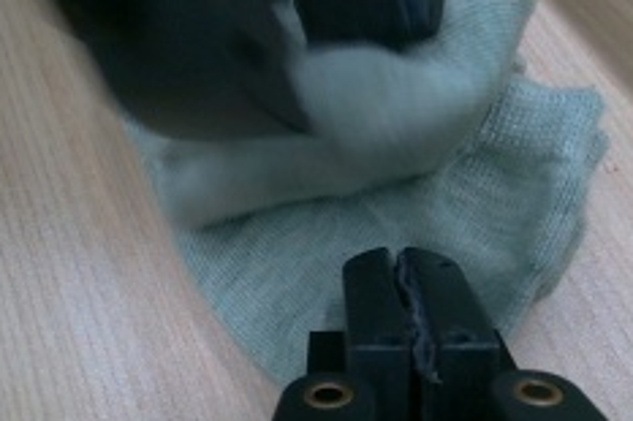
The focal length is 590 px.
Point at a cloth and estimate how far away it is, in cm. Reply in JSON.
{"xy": [294, 199], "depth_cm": 9.7}
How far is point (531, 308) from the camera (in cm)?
11.5
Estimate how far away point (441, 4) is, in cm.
7.5
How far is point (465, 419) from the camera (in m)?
0.06
